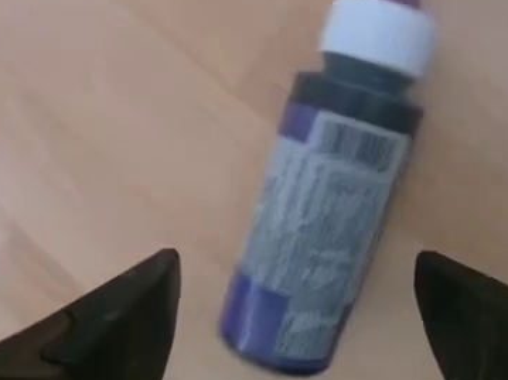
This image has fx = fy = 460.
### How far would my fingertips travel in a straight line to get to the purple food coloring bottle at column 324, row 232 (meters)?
It's 0.009 m.

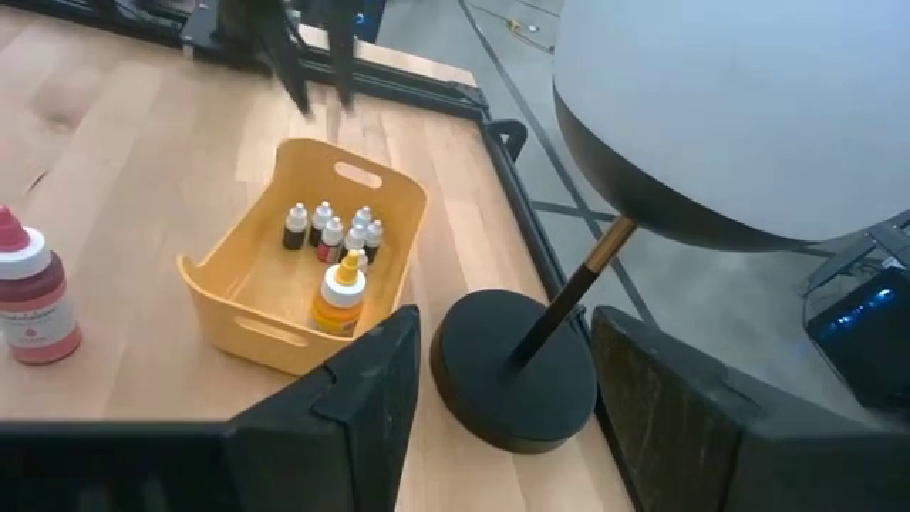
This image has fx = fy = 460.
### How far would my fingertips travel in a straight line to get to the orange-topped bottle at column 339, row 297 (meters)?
It's 0.205 m.

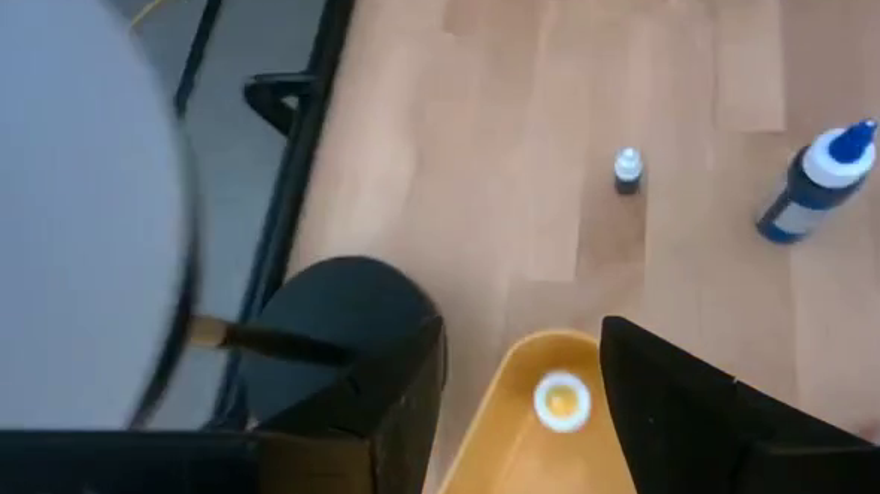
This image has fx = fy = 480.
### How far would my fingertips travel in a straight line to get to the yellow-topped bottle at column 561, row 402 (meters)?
It's 0.133 m.

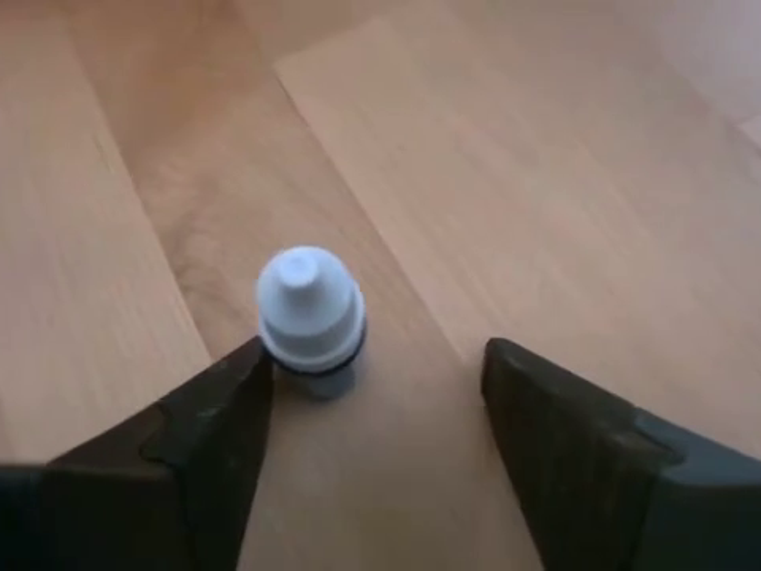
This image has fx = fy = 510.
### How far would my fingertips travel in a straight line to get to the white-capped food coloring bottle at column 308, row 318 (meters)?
It's 0.035 m.

